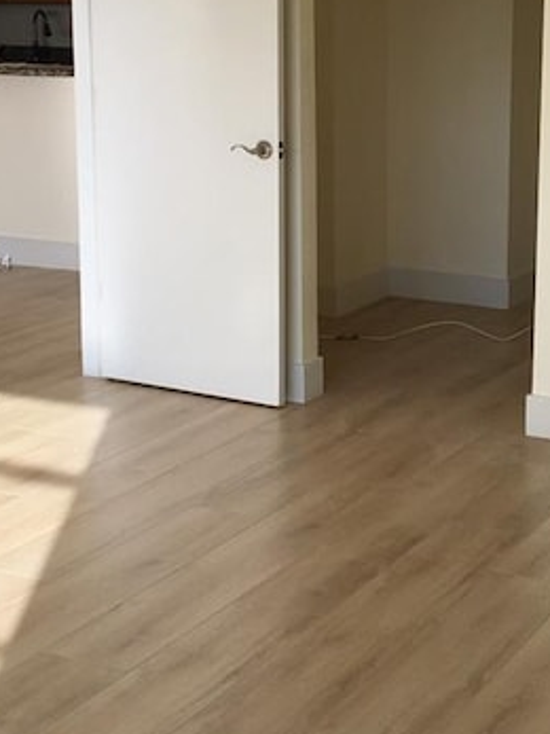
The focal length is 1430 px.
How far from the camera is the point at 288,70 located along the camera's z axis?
4.95 m

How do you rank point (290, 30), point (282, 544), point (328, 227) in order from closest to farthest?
point (282, 544)
point (290, 30)
point (328, 227)

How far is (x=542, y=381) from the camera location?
4761 mm

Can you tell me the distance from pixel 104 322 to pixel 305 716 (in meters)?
2.70

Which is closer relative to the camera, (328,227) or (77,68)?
(77,68)

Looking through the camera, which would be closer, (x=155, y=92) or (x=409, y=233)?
(x=155, y=92)

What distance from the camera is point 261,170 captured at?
16.3ft

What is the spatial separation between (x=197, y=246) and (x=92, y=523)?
53.7 inches

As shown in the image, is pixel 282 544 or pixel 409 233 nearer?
pixel 282 544

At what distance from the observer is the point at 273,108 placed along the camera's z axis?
16.0 feet

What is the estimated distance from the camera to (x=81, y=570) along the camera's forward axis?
3809 mm

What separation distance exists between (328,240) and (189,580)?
10.1 feet

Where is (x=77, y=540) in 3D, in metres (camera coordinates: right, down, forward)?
(-0.53, 0.47, 4.01)

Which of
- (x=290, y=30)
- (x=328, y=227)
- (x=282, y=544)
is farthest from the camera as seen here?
(x=328, y=227)

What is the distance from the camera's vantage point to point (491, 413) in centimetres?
507

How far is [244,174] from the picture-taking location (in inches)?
197

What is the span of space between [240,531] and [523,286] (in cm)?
318

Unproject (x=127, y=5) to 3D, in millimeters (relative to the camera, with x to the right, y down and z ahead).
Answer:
(-522, -1288, 5095)

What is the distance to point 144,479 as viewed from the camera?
4.47 meters

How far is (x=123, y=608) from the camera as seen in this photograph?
3577 millimetres

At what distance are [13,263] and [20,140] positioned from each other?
0.66m

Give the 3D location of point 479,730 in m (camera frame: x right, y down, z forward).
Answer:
(0.42, 0.74, 2.95)

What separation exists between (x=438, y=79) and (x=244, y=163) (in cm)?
201
